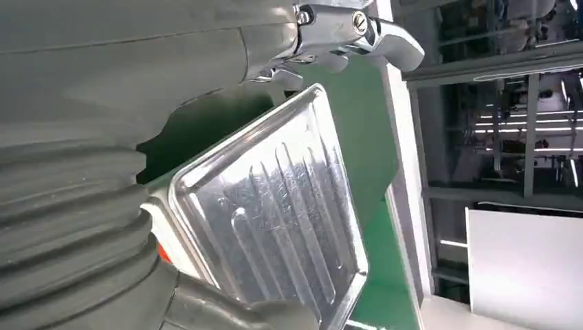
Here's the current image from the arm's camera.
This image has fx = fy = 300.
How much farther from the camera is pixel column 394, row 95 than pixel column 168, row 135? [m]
2.22 m.
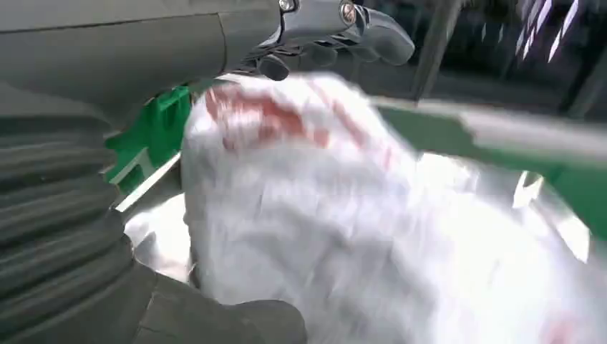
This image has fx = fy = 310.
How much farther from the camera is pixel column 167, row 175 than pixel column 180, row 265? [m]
0.07 m.
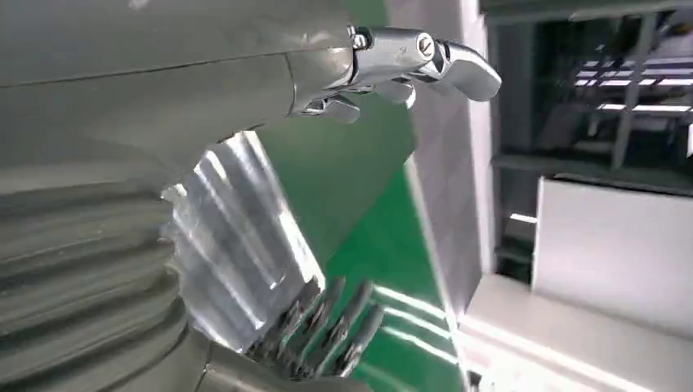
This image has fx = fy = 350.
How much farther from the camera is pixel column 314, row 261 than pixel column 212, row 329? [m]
0.11 m.
